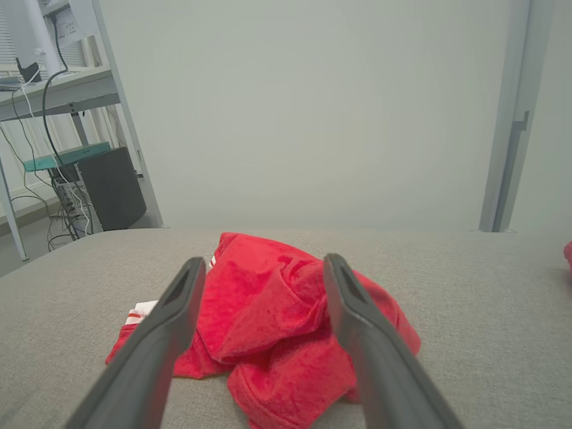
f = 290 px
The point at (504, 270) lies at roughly 35.6cm from the camera.
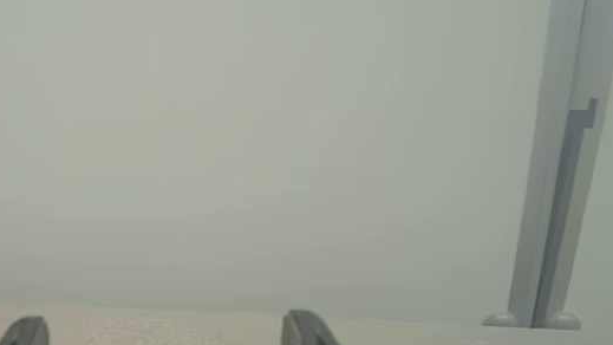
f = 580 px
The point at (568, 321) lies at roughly 77.9cm from the camera.
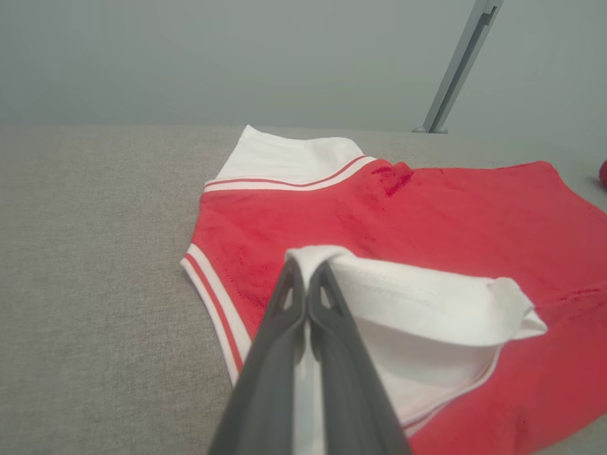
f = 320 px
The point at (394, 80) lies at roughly 69.0cm from the camera.
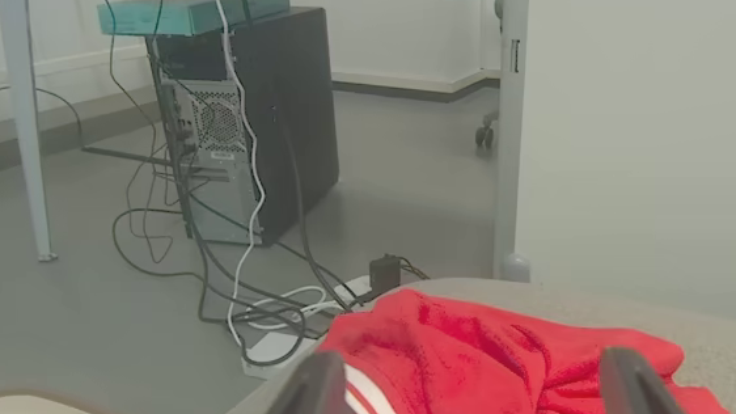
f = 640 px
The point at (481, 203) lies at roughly 178.7cm from the camera.
